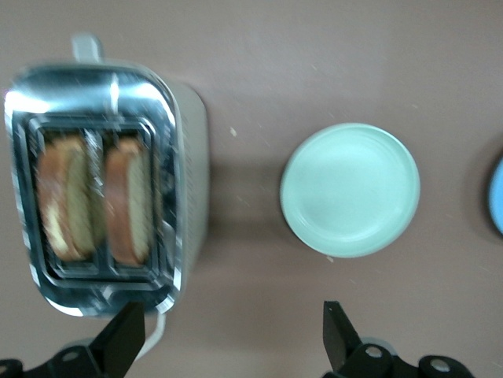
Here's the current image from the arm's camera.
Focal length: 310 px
Q: In this wrist-camera image, is the bread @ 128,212 farther from the camera than the plate @ 350,190 or closer to it?
A: closer
Q: The plate @ 350,190 doesn't move. Which way, right or left, does the bread need to travel in the image to reach it?
A: right
